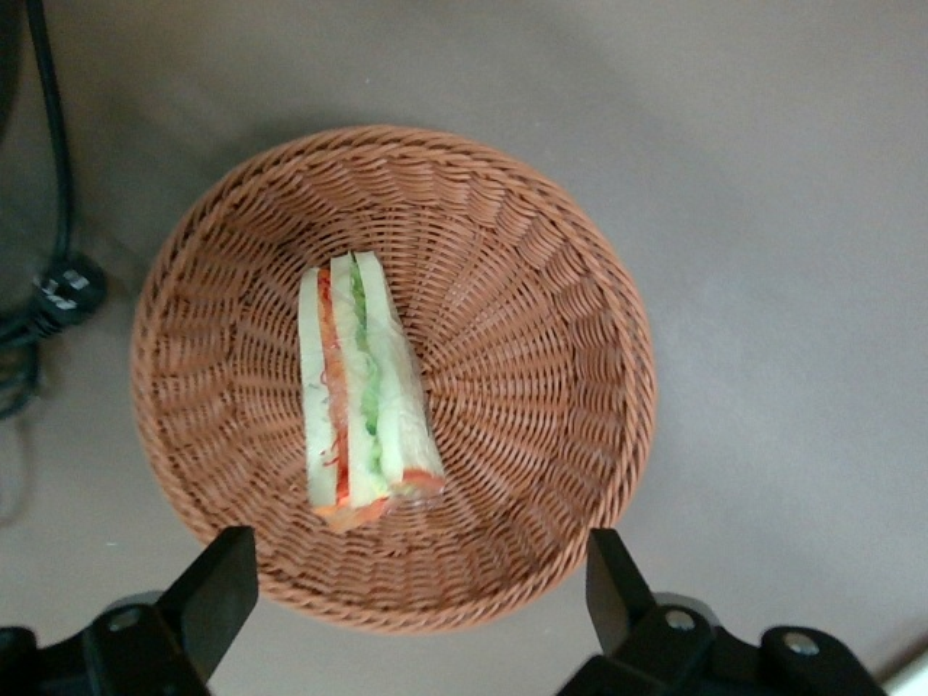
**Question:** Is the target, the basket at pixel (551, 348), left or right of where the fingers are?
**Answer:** Right, that's it.

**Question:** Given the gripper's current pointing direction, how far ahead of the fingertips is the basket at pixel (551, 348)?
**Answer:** Still 7.3 in.

